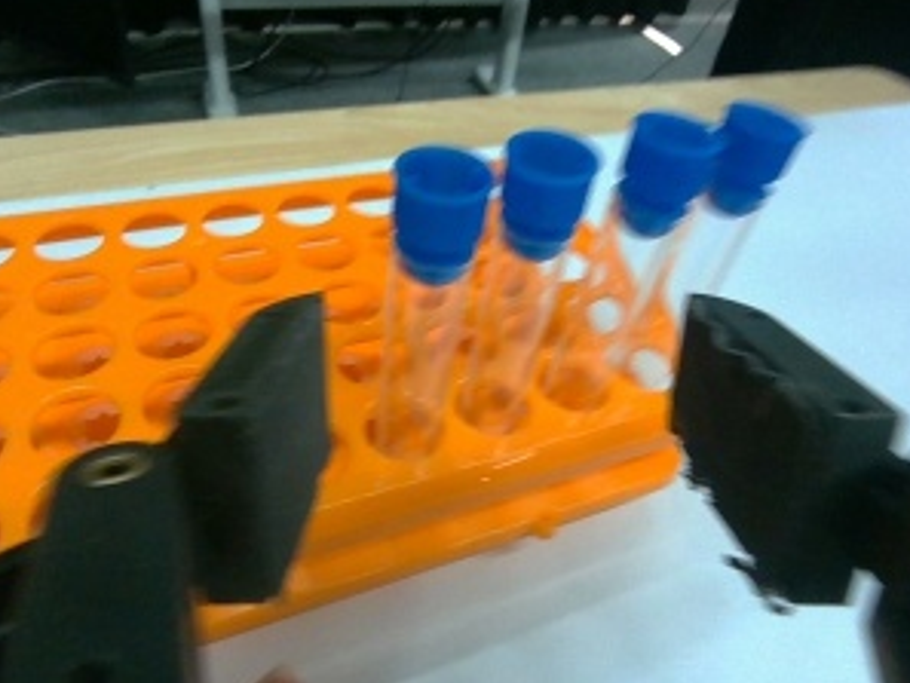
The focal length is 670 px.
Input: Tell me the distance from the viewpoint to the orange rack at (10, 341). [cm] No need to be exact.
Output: It's roughly 16cm from the lens.
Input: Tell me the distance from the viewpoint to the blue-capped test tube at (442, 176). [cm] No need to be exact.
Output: It's roughly 11cm from the lens.
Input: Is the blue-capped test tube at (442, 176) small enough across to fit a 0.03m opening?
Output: yep
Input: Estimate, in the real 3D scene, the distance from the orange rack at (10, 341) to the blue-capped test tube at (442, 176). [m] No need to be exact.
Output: It comes to 0.12m.
